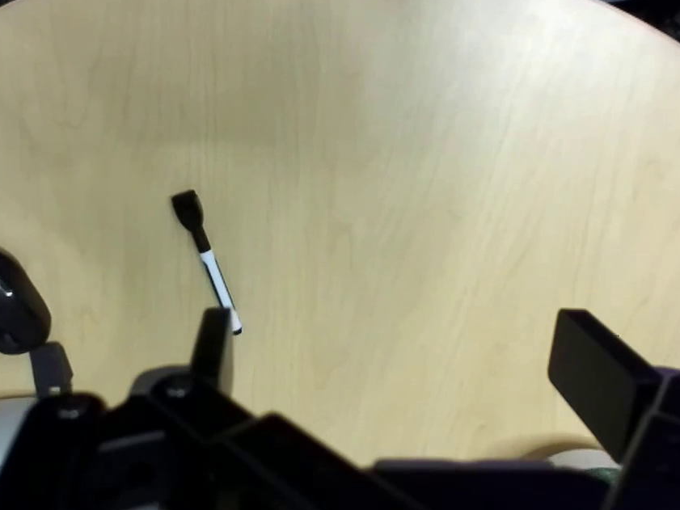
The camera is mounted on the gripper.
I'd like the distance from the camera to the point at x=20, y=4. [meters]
0.379 m
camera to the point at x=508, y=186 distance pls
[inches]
17.5 in
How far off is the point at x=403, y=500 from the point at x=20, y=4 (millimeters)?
423 mm
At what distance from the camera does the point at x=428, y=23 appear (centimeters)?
40.1 cm
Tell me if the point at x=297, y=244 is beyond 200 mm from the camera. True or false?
True
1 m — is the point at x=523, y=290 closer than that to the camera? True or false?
True
